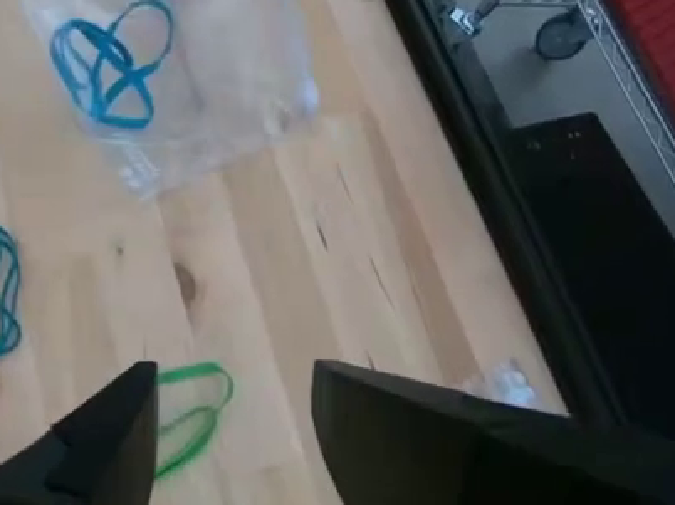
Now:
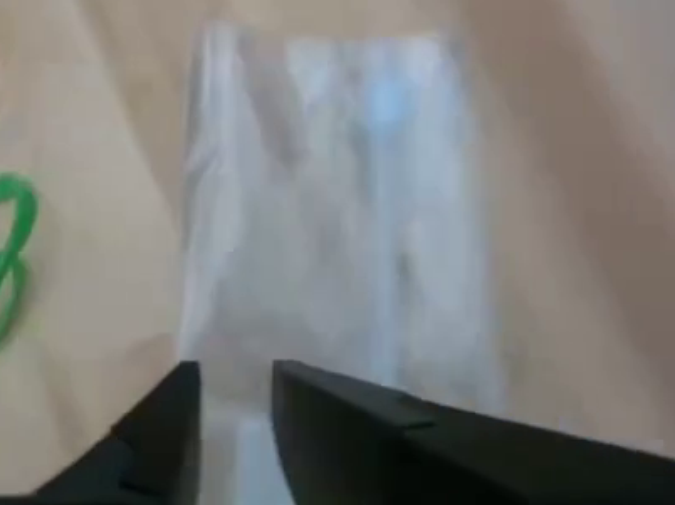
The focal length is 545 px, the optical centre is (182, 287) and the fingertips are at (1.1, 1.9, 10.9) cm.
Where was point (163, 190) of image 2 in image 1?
[289, 388]
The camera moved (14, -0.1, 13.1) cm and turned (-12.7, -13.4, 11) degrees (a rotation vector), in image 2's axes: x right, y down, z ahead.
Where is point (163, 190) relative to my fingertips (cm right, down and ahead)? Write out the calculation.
Same point in image 1: (289, 388)
Lens distortion: small
With the camera's turn undone = (289, 388) rotated by (12.7, 13.4, -11) degrees = (435, 233)
Shift in x = 435 - 163 = 272 px
Pixels from centre = 435 - 182 = 253 px
Depth = (focal length × move right - pixels from centre × move ahead) / shift = (545 × 14 - 253 × 13.1) / 272 = (7630 - 3314.3) / 272 = 4315.7 / 272 = 15.9 cm
Right of the camera = (x - centre x) × depth / focal length = (163 - 182) × 15.9 / 545 = -0.6 cm
Down from the camera = (y - centre y) × depth / focal length = (190 - 287) × 15.9 / 545 = -2.8 cm
Offset = (right, down, depth) - fingertips = (-0.6, -2.8, 15.9) - (1.1, 1.9, 10.9) = (-1.7, -4.7, 5.0) cm
Between the fingers? no
